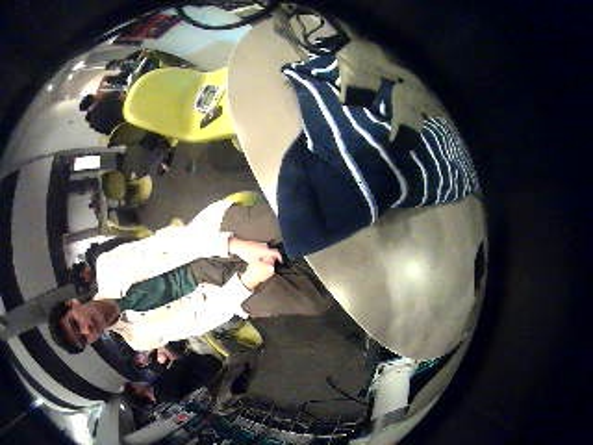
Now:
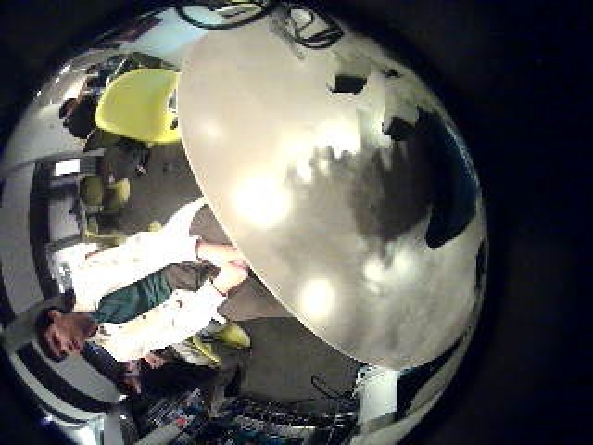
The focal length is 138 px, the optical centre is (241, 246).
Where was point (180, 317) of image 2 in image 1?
[203, 310]
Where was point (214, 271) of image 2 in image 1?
[241, 267]
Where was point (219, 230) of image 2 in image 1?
[251, 228]
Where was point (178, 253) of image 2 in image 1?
[209, 247]
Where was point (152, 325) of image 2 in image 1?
[175, 315]
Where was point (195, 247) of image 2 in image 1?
[227, 242]
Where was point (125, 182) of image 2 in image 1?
[147, 179]
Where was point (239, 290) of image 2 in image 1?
[266, 286]
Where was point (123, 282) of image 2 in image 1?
[151, 273]
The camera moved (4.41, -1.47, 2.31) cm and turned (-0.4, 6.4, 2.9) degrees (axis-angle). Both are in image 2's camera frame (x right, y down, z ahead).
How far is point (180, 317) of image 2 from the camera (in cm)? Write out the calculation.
Match in image 1: (203, 310)
Lens distortion: too large to triangulate
Depth ~ 44.8 cm
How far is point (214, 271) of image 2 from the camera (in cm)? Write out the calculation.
Match in image 1: (241, 267)
Lens distortion: small
With the camera's turn undone = (241, 267) rotated by (0.4, -6.4, -2.9) degrees = (227, 266)
Disparity in x = 227 - 214 = 13 px
Pixels from centre = 227 - 241 = -14 px
Depth = (focal length * move right - pixels from centre * move ahead) / disparity = (138 * 4.41 - (-14) * 2.31) / 13 = (608.58 - (-32.34)) / 13 = 640.92 / 13 = 49.3 cm
